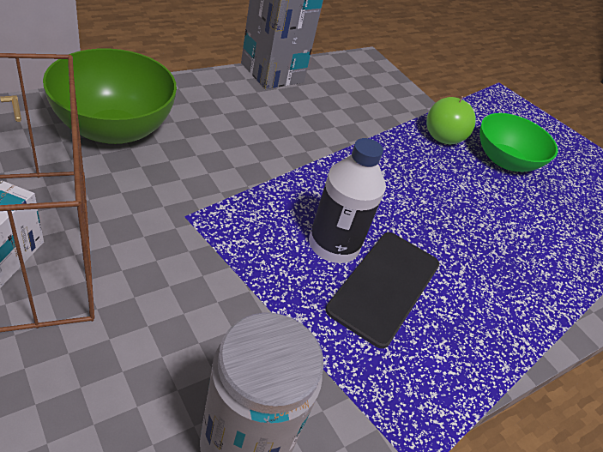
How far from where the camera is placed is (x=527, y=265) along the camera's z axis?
27.99 inches

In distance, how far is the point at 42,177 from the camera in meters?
0.65

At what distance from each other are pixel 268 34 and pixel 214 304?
43.8 cm

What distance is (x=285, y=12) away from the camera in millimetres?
790

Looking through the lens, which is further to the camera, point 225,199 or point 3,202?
point 225,199

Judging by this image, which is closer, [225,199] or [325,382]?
[325,382]

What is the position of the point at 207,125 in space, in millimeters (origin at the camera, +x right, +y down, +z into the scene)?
(-132, -140, 780)

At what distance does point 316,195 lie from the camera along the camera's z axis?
2.375ft

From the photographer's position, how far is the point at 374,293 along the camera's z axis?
0.62 meters

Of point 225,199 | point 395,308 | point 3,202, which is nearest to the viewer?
point 3,202

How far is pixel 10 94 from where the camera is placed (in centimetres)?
74.2

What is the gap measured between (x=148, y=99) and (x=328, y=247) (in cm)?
33.5

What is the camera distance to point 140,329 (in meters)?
0.54

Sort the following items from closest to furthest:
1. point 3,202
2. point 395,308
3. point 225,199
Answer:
point 3,202 < point 395,308 < point 225,199

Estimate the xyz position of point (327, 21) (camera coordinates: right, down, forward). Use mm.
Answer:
(115, -922, 2526)

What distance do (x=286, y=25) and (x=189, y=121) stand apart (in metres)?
0.20

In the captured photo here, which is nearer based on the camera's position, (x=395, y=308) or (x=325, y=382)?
(x=325, y=382)

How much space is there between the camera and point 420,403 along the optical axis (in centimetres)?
54.3

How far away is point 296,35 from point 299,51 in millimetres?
31

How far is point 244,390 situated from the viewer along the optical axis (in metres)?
0.35

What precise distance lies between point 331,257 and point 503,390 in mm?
228

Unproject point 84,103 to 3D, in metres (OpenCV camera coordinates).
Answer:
(-0.289, -0.163, 0.742)

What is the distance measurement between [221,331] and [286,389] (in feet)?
0.68
